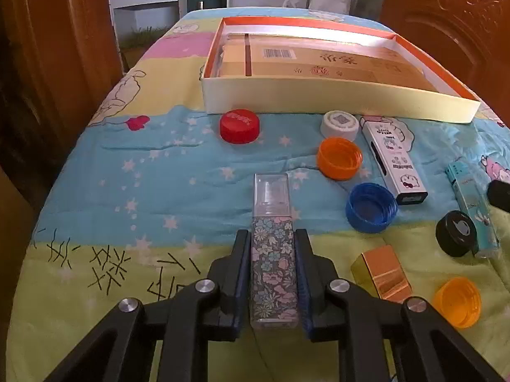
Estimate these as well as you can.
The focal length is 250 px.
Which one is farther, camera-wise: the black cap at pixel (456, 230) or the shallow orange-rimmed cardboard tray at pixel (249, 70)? shallow orange-rimmed cardboard tray
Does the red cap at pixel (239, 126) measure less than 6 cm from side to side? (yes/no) yes
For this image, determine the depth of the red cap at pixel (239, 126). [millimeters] 178
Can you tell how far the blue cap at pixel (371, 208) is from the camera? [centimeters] 14.5
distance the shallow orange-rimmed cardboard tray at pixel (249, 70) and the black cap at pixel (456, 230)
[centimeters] 24.0
